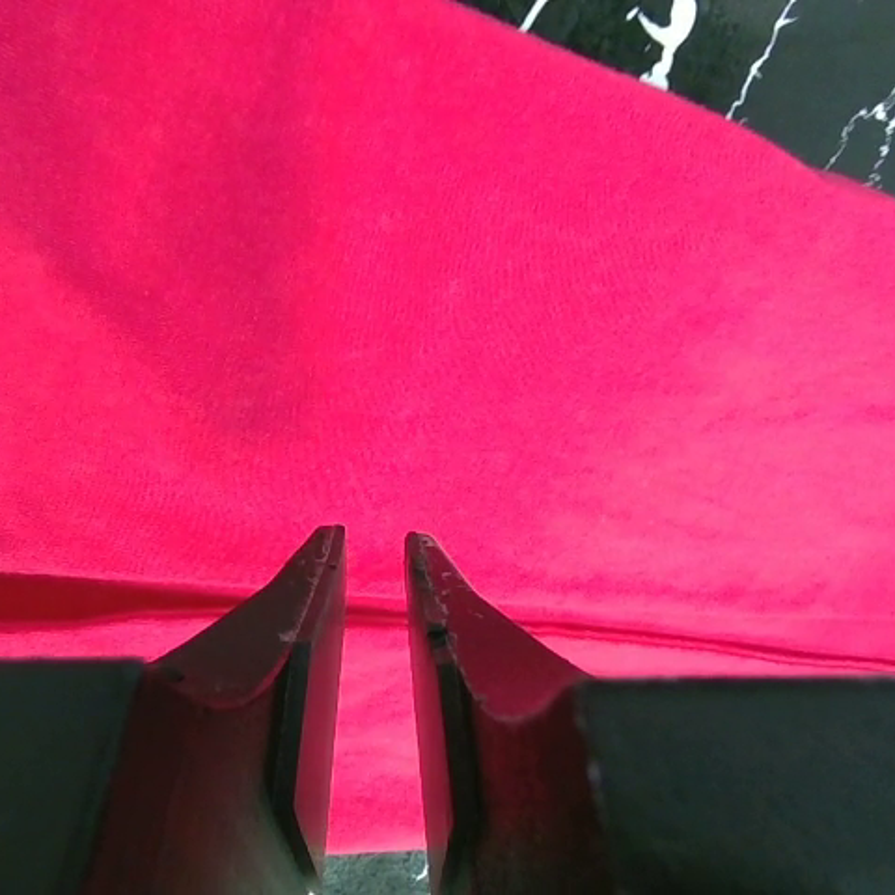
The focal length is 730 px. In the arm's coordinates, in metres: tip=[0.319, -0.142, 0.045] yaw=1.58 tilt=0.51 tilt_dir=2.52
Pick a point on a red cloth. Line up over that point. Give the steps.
Red cloth: at (345, 280)
Where the gripper would land: (335, 477)
Gap right in the picture ≈ 0.003 m
Gap up in the picture ≈ 0.048 m
Picture right, in the arm's axes = (cos(yaw), sin(yaw)) = (cos(1.58), sin(1.58)) = (-0.009, 1.000)
Picture up, in the arm's axes = (-sin(yaw), cos(yaw)) = (-1.000, -0.009)
Move = gap right * picture right + gap up * picture up = 0.003 * (-0.009, 1.000) + 0.048 * (-1.000, -0.009) = (-0.048, 0.003) m
Goal = tip + move = (0.319, -0.142) + (-0.048, 0.003) = (0.271, -0.139) m
Length of the move = sqrt((-0.048)^2 + 0.003^2) = 0.048 m
Lined up before the move (within 0.02 m)? 0.048 >= 0.02, so no
